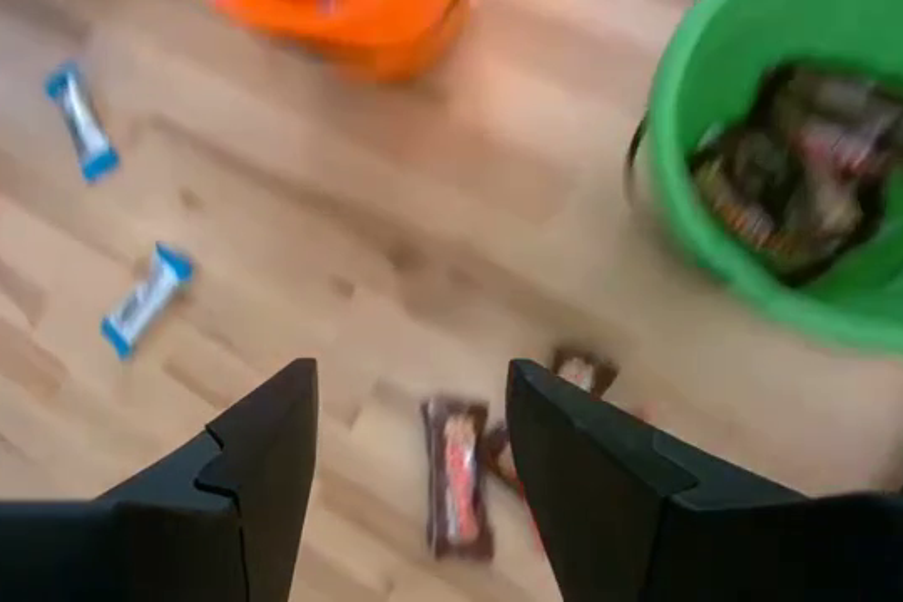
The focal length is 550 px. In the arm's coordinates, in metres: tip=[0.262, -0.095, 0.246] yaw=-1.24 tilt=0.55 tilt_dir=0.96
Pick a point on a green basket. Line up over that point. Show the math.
Green basket: at (786, 159)
Where the gripper would land: (527, 356)
Error right in the image ≈ 0.133 m
Error up in the image ≈ 0.102 m
Image right, in the arm's axes = (cos(yaw), sin(yaw)) = (cos(-1.24), sin(-1.24)) = (0.325, -0.946)
Image up, in the arm's axes = (-sin(yaw), cos(yaw)) = (0.946, 0.325)
Move = error right · image right + error up · image up = 0.133 · (0.325, -0.946) + 0.102 · (0.946, 0.325) = (0.140, -0.093) m
Target = tip + move = (0.262, -0.095) + (0.140, -0.093) = (0.402, -0.188) m
Length of the move = √(0.140² + (-0.093)²) = 0.168 m
Lined up already (within 0.02 m)? 0.168 ≥ 0.02, so no
